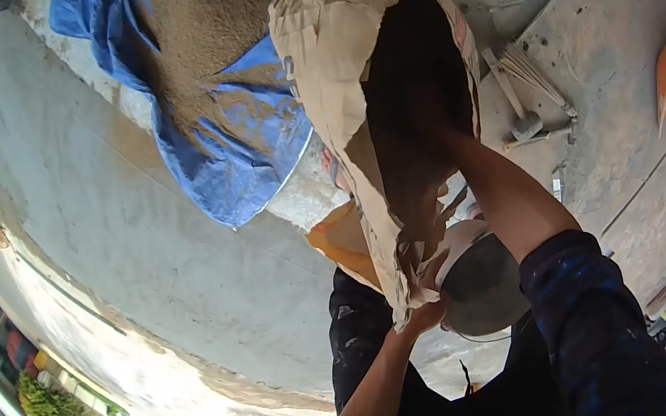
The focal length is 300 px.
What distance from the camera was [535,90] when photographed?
0.636 meters

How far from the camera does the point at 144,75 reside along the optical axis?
2.333 feet

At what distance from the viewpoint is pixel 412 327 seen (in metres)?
0.414

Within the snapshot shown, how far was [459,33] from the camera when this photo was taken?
25.5 centimetres

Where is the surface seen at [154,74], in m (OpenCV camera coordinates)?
(-0.530, -0.359, 0.684)

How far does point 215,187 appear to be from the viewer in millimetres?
864

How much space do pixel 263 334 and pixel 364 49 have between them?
1.571 metres

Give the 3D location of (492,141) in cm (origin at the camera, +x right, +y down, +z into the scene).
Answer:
(44.8, -18.6, 74.1)

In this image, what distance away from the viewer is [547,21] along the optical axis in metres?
0.513

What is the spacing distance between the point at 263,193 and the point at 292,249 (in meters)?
0.270

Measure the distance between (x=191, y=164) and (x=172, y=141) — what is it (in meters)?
0.090

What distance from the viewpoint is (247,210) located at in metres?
0.909

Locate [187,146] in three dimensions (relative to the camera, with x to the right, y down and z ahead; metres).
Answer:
(-0.440, -0.171, 0.802)

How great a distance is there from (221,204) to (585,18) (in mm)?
1223

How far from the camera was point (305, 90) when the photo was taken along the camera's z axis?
17.1 cm

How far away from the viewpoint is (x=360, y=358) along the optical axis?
426mm
